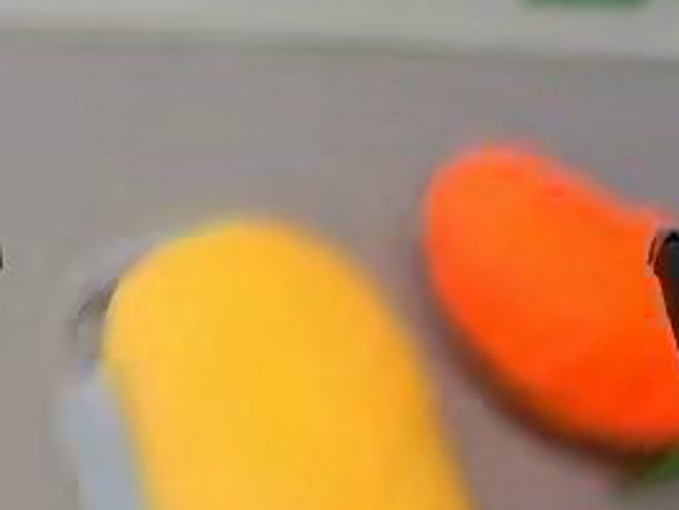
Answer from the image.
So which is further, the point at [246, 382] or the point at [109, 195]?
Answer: point at [109, 195]
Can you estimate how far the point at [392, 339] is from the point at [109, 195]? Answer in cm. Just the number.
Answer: 9.7
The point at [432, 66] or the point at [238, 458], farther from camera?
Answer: point at [432, 66]
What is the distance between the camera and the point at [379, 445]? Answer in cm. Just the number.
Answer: 20.5
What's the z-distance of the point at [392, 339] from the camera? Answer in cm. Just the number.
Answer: 22.5
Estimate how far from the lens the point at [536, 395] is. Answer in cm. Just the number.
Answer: 24.5
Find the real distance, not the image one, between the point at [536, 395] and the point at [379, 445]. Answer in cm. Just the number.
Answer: 5.5
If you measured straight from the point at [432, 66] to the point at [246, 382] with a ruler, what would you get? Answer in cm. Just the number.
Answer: 17.6
